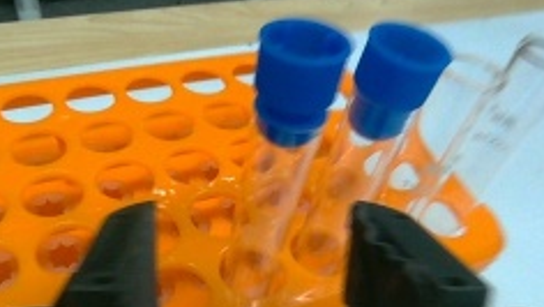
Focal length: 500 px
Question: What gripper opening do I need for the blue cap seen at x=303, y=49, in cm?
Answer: about 1.5cm

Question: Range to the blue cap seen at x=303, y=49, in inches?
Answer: about 3.5in

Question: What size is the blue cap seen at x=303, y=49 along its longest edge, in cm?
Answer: about 2.2cm

